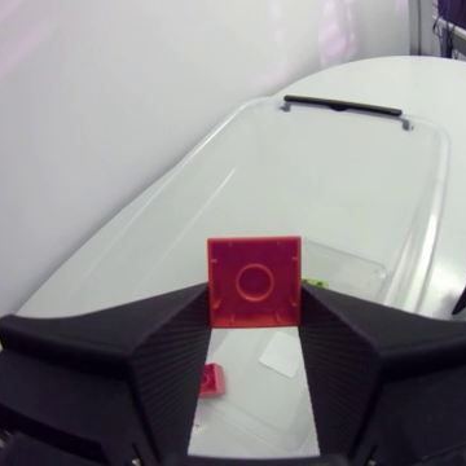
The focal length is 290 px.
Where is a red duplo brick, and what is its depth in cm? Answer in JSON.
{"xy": [255, 280], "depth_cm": 10.2}
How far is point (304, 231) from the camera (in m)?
0.373
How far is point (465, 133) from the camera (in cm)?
41.9
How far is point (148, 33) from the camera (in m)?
0.405
